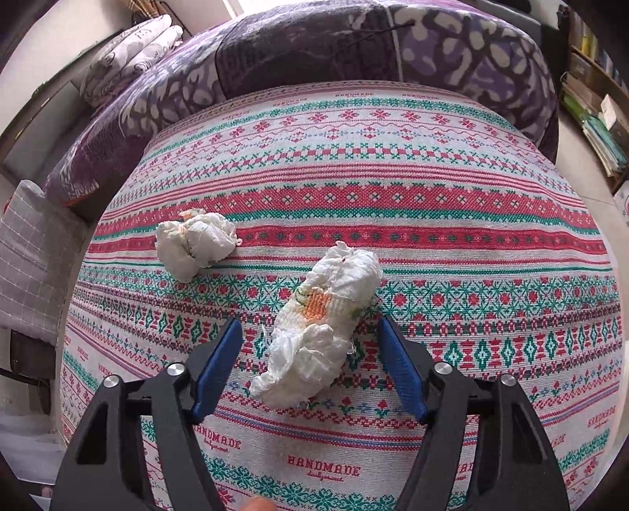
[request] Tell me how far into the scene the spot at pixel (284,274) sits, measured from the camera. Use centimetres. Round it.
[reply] 14 cm
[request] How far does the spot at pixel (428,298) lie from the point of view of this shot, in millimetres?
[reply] 118 mm
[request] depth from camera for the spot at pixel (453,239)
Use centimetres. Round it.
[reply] 12 cm
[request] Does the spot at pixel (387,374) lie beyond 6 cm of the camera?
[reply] yes
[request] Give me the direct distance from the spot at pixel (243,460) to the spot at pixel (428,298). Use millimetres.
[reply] 143 mm
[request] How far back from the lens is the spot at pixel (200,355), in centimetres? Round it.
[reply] 8 cm
